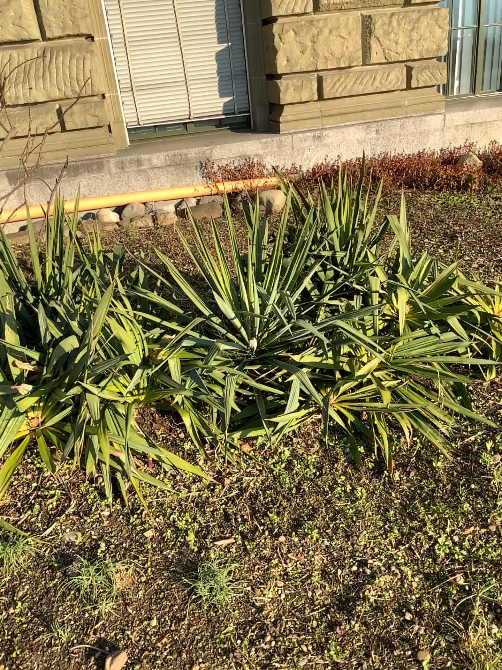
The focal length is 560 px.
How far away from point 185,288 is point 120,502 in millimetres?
793

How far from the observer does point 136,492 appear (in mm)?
1941

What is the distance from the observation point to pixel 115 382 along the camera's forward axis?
2.03 metres

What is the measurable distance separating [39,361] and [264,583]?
1125mm

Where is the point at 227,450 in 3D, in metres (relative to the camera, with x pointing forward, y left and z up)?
(2.13, 0.09, -0.47)

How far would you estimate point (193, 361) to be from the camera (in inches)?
85.4

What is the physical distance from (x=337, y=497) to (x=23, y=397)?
1.17 meters

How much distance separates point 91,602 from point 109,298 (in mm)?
1018

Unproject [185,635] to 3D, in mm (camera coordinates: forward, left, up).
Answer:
(1494, 173, -829)

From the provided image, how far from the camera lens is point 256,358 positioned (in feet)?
7.71

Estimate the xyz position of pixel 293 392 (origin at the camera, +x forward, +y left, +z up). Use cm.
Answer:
(210, -16, -25)

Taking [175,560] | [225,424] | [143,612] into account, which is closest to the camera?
[143,612]

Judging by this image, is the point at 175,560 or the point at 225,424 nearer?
the point at 175,560

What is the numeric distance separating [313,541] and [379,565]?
0.21m

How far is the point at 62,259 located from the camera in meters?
2.22

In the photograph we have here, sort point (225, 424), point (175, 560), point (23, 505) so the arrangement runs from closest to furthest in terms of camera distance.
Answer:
point (175, 560) → point (23, 505) → point (225, 424)

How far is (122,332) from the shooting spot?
2.04m

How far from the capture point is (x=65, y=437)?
205 cm

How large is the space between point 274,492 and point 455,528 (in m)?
0.60

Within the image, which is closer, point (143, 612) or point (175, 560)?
point (143, 612)

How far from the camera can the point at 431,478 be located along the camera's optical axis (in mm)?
1977

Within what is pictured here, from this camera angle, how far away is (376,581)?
163 centimetres
